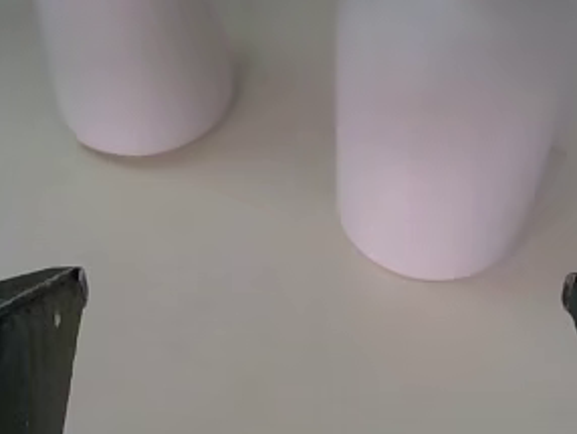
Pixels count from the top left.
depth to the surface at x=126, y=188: 34.4 cm
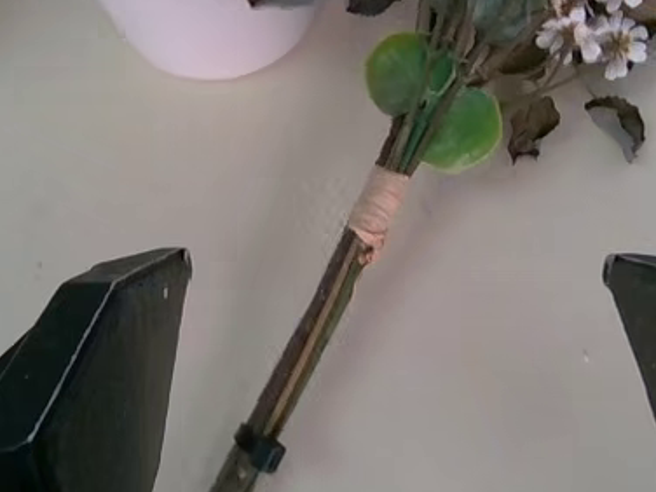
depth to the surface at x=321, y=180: 22.6 cm
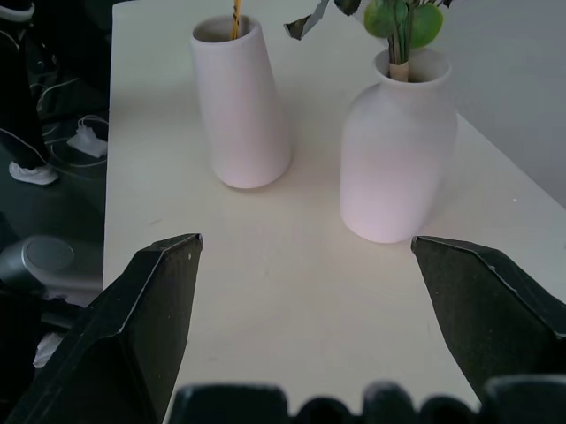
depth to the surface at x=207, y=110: 29.2 cm
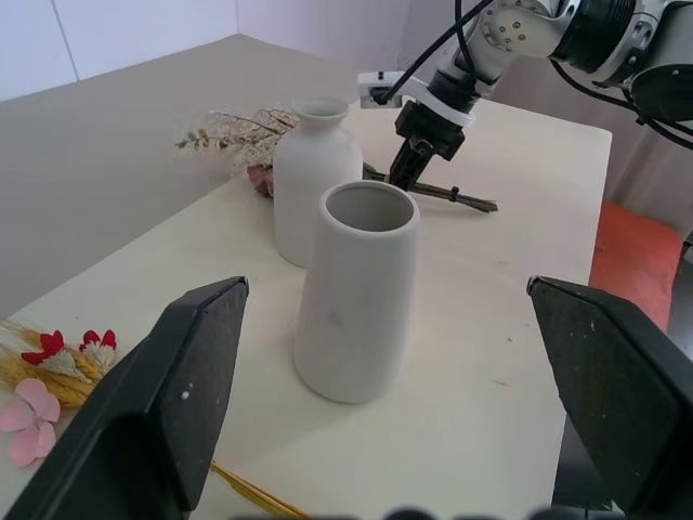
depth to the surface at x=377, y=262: 22.7 cm
